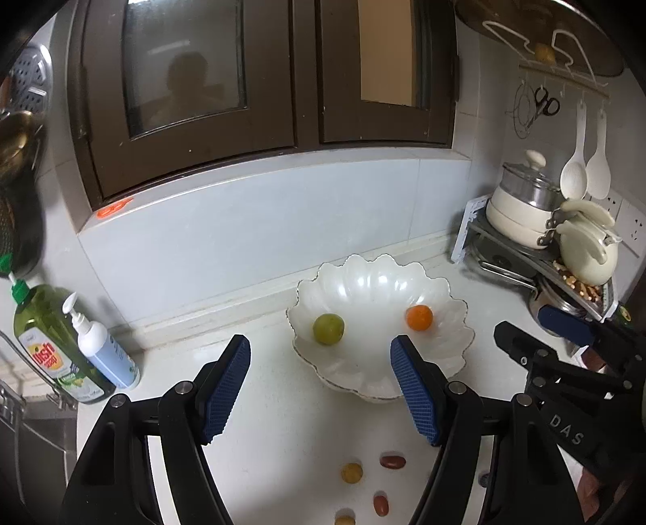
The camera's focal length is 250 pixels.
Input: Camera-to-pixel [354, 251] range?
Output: 47.0 cm.
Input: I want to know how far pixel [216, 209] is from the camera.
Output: 31.6 cm.
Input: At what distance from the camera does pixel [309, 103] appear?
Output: 33.3 cm.
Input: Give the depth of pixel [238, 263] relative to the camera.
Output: 38.2 cm.
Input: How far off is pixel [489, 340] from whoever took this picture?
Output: 37.2 cm.
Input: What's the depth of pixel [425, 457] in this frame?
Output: 23.5 cm.
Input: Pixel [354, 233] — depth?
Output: 44.5 cm.
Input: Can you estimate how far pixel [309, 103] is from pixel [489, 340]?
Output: 52.2 cm.
